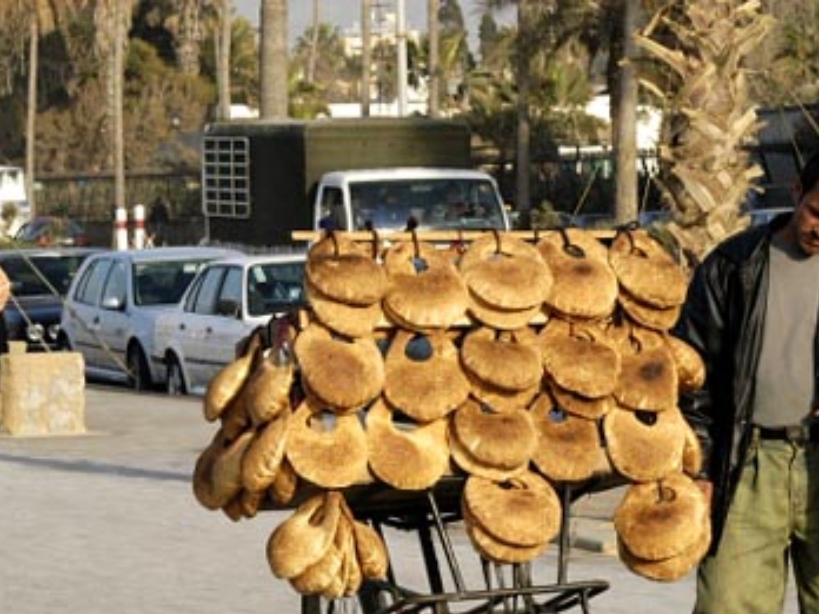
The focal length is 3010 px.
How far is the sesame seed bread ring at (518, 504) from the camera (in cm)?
803.9
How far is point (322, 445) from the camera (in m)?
7.887
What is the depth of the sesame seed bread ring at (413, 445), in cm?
795.7
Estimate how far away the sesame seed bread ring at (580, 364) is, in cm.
815.6
